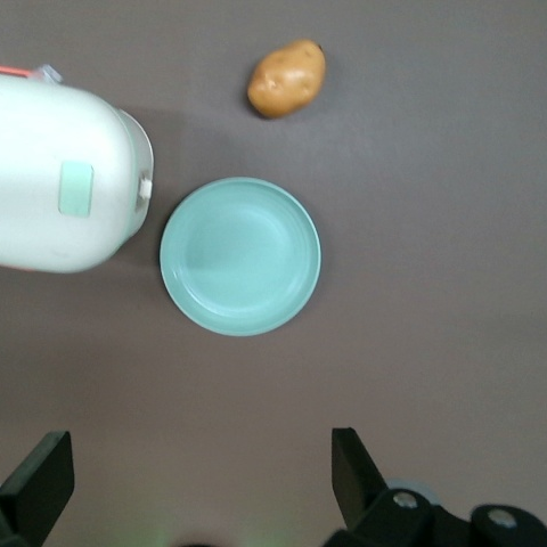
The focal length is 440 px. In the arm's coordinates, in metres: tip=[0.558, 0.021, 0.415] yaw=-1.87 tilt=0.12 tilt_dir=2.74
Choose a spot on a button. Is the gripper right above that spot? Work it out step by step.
Button: pixel (75, 181)
Where the gripper would land: (231, 234)
Offset right in the image ≈ -0.122 m
Offset up in the image ≈ 0.076 m
Image right, in the arm's axes = (cos(yaw), sin(yaw)) = (cos(-1.87), sin(-1.87)) = (-0.295, -0.956)
Image up, in the arm's axes = (-sin(yaw), cos(yaw)) = (0.956, -0.295)
Move = offset right · image right + offset up · image up = -0.122 · (-0.295, -0.956) + 0.076 · (0.956, -0.295) = (0.109, 0.094) m
Target = tip + move = (0.558, 0.021) + (0.109, 0.094) = (0.667, 0.115) m
Length of the move = √(0.109² + 0.094²) = 0.144 m
Lined up (within 0.02 m)? 0.144 ≥ 0.02, so no
